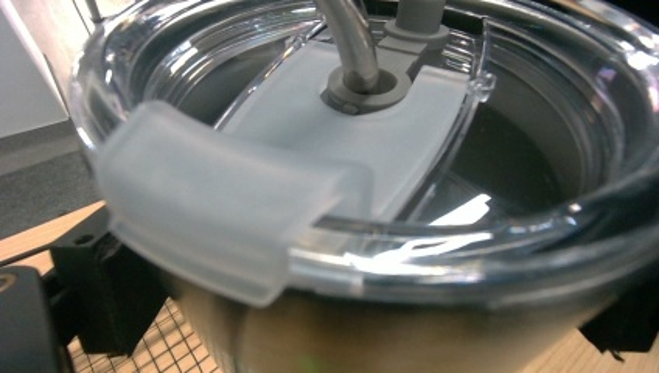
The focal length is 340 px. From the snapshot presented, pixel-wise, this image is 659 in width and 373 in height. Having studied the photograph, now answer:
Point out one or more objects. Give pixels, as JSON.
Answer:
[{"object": "clear plastic lid", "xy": [366, 193]}]

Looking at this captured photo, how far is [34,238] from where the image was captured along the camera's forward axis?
0.35 meters

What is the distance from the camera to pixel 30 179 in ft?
4.12

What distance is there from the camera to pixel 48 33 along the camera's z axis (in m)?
1.53

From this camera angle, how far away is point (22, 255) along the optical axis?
1.099ft

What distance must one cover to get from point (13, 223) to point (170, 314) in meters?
1.22

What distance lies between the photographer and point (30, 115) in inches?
53.27

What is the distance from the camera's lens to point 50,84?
4.456 feet

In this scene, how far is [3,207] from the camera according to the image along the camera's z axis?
1.16m

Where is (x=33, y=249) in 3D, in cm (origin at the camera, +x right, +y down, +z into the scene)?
(-30.1, 6.4, 34.0)

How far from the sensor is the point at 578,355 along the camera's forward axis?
282mm

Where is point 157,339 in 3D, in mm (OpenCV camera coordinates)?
(-146, 129, 284)
